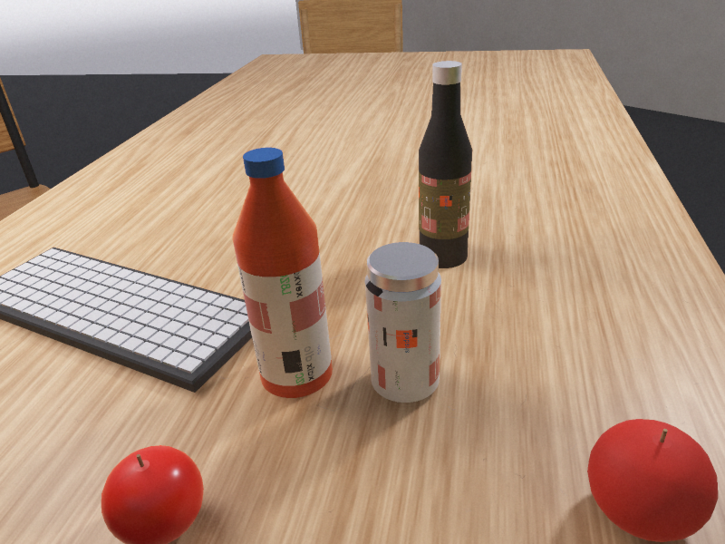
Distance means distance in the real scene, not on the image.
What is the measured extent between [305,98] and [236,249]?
0.998m

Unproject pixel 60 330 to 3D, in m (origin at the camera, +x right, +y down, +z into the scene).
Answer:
(-0.319, 0.062, 0.606)

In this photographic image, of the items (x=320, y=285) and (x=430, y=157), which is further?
(x=430, y=157)

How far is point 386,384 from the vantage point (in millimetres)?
496

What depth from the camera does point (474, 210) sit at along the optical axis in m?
0.819

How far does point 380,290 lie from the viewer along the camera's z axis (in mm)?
451

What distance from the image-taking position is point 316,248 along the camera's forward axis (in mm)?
469

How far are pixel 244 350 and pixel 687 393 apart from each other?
41.2 centimetres

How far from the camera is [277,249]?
1.445ft

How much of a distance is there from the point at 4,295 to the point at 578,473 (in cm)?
63.6

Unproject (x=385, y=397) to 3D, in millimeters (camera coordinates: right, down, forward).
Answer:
(20, 111, 506)

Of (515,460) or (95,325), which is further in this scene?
(95,325)

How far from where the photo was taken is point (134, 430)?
0.499m

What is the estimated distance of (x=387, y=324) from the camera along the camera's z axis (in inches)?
18.08

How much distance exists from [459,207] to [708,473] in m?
0.372

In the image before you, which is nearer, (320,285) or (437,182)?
(320,285)

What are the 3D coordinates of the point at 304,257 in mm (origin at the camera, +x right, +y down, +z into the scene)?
(-46, -12, 455)

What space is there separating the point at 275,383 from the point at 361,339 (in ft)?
0.359

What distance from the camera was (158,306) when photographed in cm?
62.9

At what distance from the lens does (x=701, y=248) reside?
2.289 feet

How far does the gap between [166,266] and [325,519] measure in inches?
17.09
